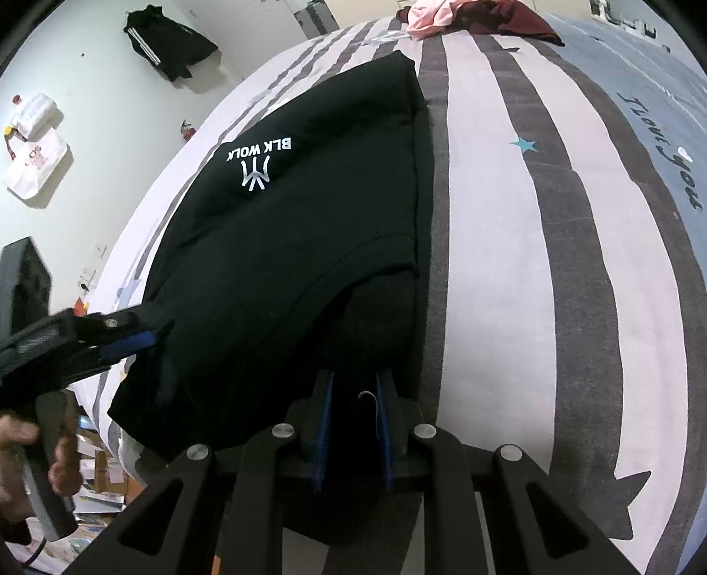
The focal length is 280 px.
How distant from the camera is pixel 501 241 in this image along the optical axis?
0.145 metres

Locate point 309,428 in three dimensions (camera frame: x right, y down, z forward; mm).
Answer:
(-13, 42, 75)

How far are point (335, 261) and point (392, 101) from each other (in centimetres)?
15.4

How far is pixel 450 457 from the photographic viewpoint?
0.062 metres

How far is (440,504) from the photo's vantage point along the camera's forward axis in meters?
0.047

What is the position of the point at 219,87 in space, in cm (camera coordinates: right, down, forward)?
(-121.3, -185.4, 187.6)

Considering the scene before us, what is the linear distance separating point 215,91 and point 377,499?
285.7 cm

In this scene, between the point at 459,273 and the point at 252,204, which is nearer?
the point at 459,273

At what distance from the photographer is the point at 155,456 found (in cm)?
16.4

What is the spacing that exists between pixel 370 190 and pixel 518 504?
17.3cm

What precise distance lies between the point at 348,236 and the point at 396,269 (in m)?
0.036

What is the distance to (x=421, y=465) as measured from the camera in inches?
2.55

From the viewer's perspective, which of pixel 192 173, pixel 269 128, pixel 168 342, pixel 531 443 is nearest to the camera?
pixel 531 443

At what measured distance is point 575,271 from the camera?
0.120 m

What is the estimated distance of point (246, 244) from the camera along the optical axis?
18.9cm

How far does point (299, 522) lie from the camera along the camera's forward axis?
107mm

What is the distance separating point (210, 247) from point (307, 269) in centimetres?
11.3

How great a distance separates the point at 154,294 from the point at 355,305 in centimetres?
21.1

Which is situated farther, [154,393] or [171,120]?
[171,120]

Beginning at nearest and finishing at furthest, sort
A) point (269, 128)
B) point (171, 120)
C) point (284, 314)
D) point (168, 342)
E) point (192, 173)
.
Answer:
point (284, 314)
point (168, 342)
point (269, 128)
point (192, 173)
point (171, 120)

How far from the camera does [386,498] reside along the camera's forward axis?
104mm

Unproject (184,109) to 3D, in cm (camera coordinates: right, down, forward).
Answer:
(-135.6, -146.9, 163.2)
